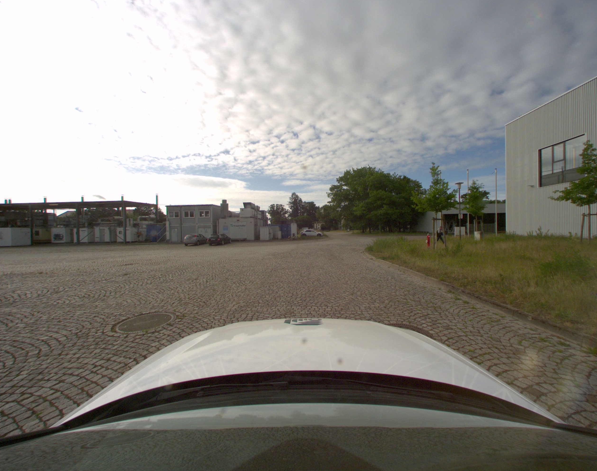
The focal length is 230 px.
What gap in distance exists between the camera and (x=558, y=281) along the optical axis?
215 inches

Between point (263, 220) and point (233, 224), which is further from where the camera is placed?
point (263, 220)

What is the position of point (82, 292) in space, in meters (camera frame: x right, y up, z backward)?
(-5.45, -1.44, -5.85)

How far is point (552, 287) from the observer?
16.3ft

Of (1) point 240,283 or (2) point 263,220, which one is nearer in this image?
(1) point 240,283

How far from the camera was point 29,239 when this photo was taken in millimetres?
37462

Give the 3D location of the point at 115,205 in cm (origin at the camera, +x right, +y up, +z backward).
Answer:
(-3268, 532, -4112)

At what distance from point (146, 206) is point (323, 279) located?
46.1 m

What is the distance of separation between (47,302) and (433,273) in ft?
32.7

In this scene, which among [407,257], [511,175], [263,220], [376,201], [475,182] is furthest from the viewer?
[376,201]

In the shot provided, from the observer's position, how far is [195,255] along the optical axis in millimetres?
14146

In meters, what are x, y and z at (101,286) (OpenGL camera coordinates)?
(-5.72, -1.45, -6.70)

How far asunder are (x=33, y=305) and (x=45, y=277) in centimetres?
472

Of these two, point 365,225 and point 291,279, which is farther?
point 365,225

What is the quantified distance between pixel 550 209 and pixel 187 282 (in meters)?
35.0

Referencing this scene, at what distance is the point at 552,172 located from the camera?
24.2 meters

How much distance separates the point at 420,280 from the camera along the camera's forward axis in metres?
7.16

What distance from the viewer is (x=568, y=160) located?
23.1 metres

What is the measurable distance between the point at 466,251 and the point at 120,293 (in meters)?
15.6

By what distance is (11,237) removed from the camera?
35.3m

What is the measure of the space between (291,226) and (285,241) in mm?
6775

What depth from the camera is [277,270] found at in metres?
9.04

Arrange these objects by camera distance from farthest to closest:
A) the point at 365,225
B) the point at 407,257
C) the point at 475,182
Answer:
the point at 365,225, the point at 475,182, the point at 407,257
